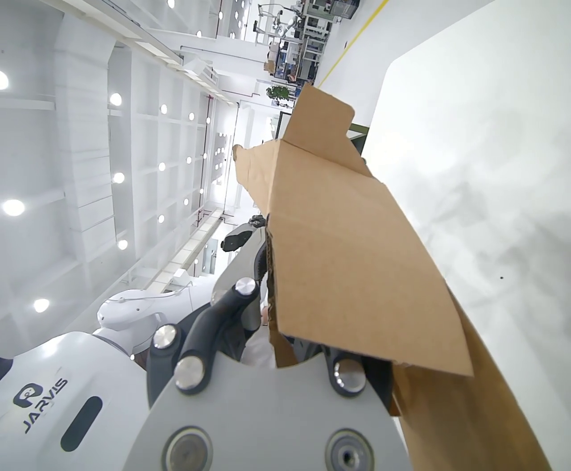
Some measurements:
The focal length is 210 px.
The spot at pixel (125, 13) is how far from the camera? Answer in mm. 3208 millimetres.
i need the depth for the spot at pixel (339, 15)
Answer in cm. Somewhere near 217.0 centimetres.
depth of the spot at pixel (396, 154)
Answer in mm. It's 421 millimetres away.
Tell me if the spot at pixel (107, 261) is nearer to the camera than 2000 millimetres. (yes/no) no
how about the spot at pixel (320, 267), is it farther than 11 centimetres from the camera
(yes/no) no
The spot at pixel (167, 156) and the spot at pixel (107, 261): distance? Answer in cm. About 278.0 centimetres, straight-line.
